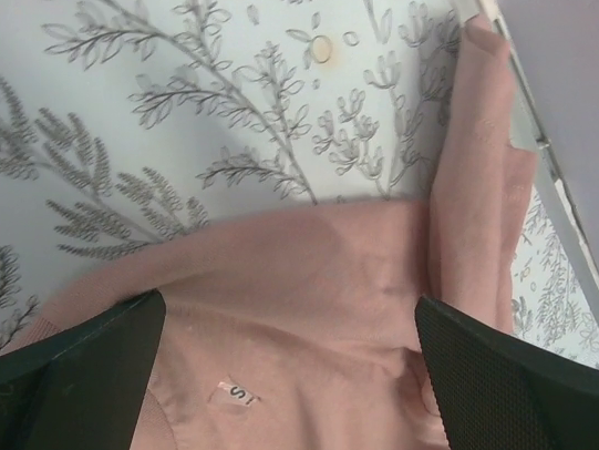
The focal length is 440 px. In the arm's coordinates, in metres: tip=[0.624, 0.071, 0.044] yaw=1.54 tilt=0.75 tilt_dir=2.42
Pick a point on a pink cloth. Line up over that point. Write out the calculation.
Pink cloth: pixel (291, 305)
Where the gripper would land: (263, 285)
Offset right in the picture: about 0.011 m
Offset up in the picture: about -0.010 m
Picture right, in the arm's axes = (cos(yaw), sin(yaw)) = (cos(1.54), sin(1.54)) = (0.031, 1.000)
Picture up, in the arm's axes = (-sin(yaw), cos(yaw)) = (-1.000, 0.031)
Move = offset right * picture right + offset up * picture up = 0.011 * (0.031, 1.000) + (-0.010) * (-1.000, 0.031) = (0.010, 0.011) m
New position = tip + move = (0.624, 0.071) + (0.010, 0.011) = (0.634, 0.082) m
Distance to move = sqrt(0.010^2 + 0.011^2) = 0.015 m
Lined up before the move (within 0.02 m)? 0.015 < 0.02, so yes
